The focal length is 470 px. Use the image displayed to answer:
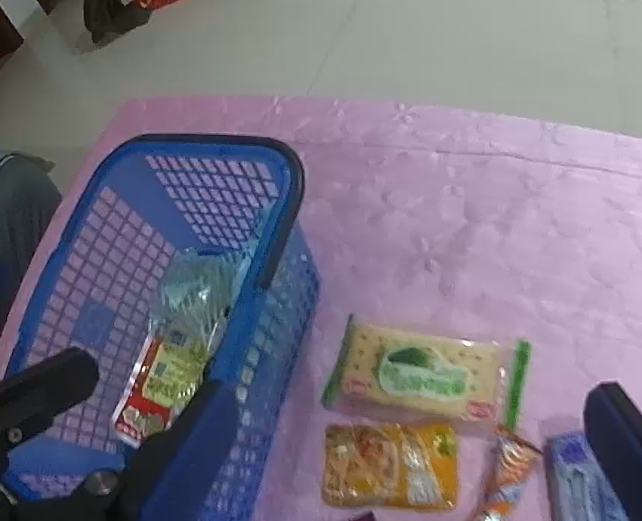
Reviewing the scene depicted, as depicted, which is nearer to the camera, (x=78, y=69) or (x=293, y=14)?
(x=293, y=14)

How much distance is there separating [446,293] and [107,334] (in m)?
0.260

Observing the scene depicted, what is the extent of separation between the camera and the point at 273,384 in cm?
28.5

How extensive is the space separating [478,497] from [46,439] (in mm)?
300

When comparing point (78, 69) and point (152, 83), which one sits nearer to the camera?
point (152, 83)

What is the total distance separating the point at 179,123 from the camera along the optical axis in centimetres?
49.9

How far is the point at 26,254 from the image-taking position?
2.211 ft

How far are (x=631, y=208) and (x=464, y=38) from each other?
0.912m

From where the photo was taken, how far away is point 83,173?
20.35 inches

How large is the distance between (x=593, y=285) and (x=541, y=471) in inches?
5.46

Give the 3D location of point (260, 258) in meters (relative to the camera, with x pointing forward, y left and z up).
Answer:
(0.231, 0.030, 0.001)

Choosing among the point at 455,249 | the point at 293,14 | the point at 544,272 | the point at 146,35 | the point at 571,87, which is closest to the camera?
the point at 544,272

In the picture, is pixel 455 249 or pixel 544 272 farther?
pixel 455 249

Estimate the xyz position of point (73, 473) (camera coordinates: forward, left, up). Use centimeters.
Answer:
(27.7, 18.8, -15.1)

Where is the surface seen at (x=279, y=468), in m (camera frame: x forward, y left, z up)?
(0.298, 0.033, -0.143)

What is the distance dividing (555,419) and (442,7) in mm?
1201

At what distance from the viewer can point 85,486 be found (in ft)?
0.242

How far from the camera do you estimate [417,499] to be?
0.260 m

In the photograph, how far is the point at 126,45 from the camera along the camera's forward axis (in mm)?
1539

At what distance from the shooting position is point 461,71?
0.989 m

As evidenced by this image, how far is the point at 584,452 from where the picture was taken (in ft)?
0.750

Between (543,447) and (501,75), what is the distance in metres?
0.935

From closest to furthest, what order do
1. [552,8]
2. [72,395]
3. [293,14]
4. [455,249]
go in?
[72,395], [455,249], [552,8], [293,14]
